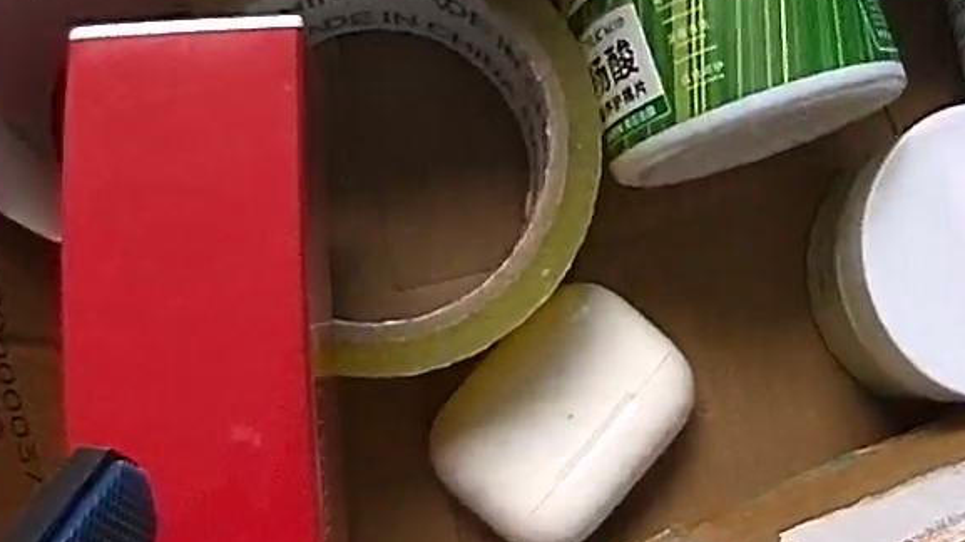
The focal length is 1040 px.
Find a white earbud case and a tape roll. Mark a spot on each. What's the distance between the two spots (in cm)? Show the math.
White earbud case: pixel (564, 419), depth ≈ 21.8 cm
Tape roll: pixel (427, 134), depth ≈ 24.3 cm
Difference in the image plane ≈ 7.0 cm
Depth difference = 24.3 − 21.8 = 2.5 cm
Distance = √(difference in the image plane² + depth difference²) = √(7.0² + 2.5²) = 7.4 cm
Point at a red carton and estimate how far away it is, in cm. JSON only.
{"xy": [193, 343], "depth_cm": 14.9}
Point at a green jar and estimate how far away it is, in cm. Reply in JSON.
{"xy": [728, 9], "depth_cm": 19.8}
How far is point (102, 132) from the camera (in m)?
0.15
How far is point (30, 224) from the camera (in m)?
0.19
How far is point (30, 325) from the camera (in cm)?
18.6
